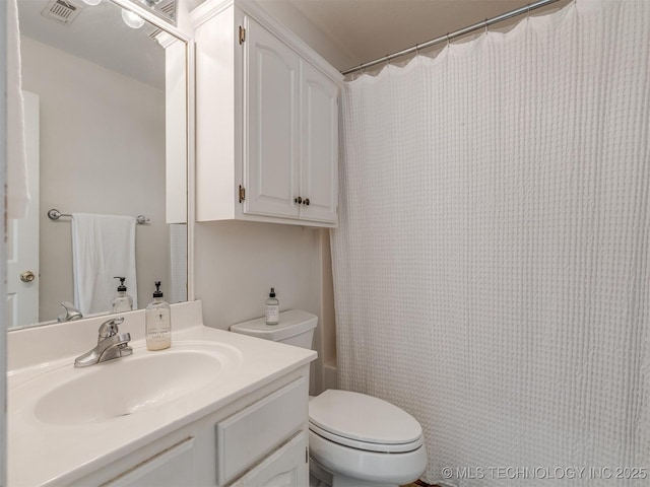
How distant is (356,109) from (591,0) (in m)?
0.97

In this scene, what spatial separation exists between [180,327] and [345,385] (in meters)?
1.01

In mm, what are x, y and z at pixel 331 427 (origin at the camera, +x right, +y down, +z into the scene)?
(24, 668, 1114)

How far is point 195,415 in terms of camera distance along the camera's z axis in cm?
60

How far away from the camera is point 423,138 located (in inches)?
57.4

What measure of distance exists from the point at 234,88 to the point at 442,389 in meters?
1.53

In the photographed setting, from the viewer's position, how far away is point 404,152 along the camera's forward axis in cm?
151

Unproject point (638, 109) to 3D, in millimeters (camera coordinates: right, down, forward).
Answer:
(1087, -467, 1066)

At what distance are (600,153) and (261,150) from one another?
1248 millimetres

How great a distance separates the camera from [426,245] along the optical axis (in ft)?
4.79

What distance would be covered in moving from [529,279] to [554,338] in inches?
9.4

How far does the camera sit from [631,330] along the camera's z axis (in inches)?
42.7

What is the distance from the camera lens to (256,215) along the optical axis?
116cm

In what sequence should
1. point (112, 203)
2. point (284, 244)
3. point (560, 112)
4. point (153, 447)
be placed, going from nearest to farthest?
point (153, 447), point (112, 203), point (560, 112), point (284, 244)

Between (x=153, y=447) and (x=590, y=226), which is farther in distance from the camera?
(x=590, y=226)

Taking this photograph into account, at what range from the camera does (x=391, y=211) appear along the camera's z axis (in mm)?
1553

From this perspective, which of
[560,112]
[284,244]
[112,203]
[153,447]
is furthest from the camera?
[284,244]

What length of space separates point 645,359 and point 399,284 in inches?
35.2

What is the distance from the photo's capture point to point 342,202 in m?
1.70

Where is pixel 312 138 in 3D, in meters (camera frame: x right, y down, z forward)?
(-0.06, -0.49, 1.42)

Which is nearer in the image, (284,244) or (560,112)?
(560,112)

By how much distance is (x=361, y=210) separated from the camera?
5.40 feet
